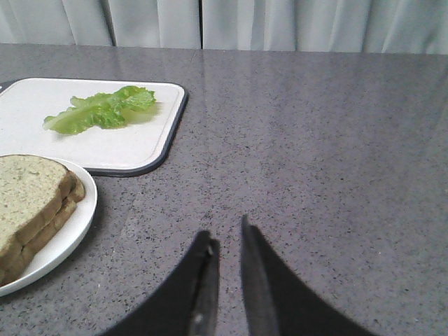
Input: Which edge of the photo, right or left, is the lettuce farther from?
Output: right
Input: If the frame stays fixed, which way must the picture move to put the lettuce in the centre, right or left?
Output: right
